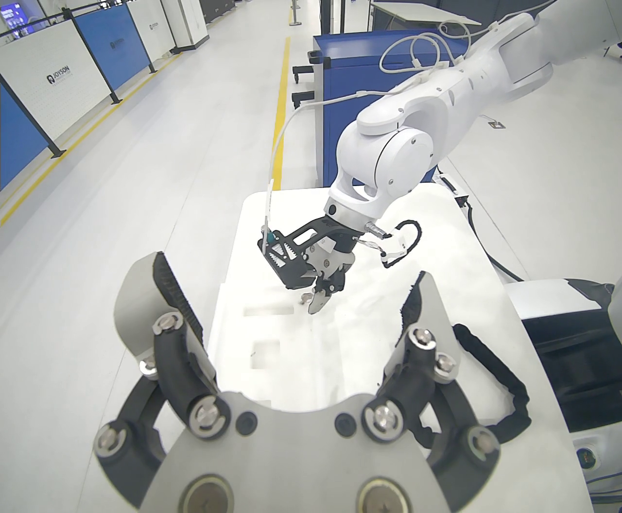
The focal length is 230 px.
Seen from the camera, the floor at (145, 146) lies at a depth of 224 centimetres.
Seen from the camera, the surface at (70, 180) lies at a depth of 204 centimetres.
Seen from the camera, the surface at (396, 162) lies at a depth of 24 centimetres.
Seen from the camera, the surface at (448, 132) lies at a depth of 26 centimetres.
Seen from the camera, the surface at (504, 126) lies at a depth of 196 centimetres.
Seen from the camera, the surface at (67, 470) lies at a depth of 80 centimetres.
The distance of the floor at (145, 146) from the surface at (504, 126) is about 340 centimetres.
